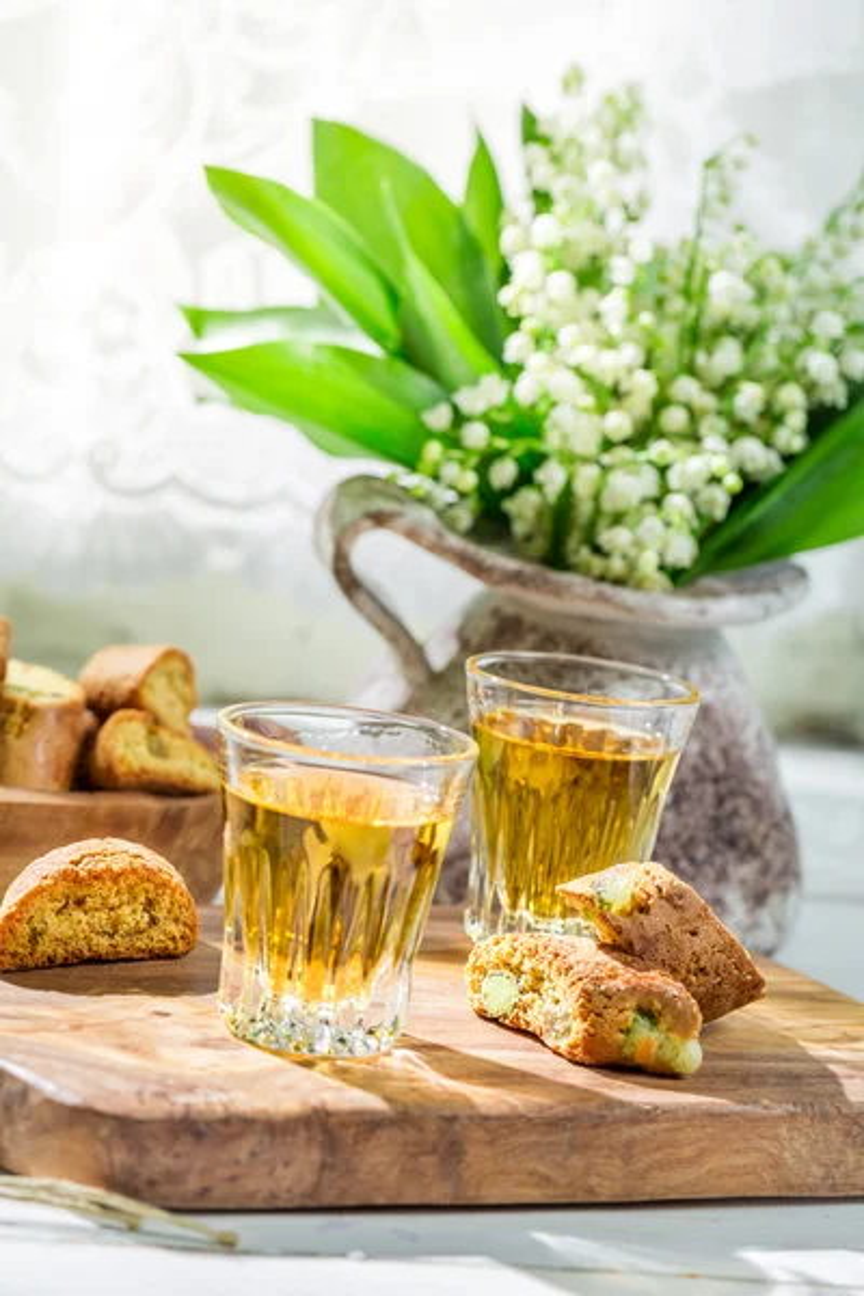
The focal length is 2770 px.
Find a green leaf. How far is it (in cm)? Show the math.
Pixel: (329, 396)
Edges: (184, 355), (422, 424)
Apparent size = √((422 − 184)² + (424 − 355)²) = 248 px
True size ≈ 7.9 cm
Distance = focal length × true size ÷ apparent size = 2770 × 7.9 ÷ 248 = 88.2 cm
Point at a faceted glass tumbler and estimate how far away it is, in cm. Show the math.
Pixel: (331, 867)
Edges: (305, 1053), (348, 707)
Apparent size = √((348 − 305)² + (1053 − 707)²) = 349 px
True size ≈ 8.4 cm
Distance = focal length × true size ÷ apparent size = 2770 × 8.4 ÷ 349 = 66.7 cm
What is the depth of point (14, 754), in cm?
78.6
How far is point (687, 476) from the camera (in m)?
0.83
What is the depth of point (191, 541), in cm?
106.2
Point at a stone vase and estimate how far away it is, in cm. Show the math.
Pixel: (603, 625)
Edges: (331, 495), (793, 828)
Apparent size = √((793 − 331)² + (828 − 495)²) = 570 px
True size ≈ 18.0 cm
Distance = focal length × true size ÷ apparent size = 2770 × 18.0 ÷ 570 = 87.5 cm
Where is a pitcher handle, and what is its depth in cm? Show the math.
Pixel: (340, 545)
Edges: (357, 478), (411, 690)
Apparent size = √((411 − 357)² + (690 − 478)²) = 219 px
True size ≈ 6.9 cm
Distance = focal length × true size ÷ apparent size = 2770 × 6.9 ÷ 219 = 87.3 cm
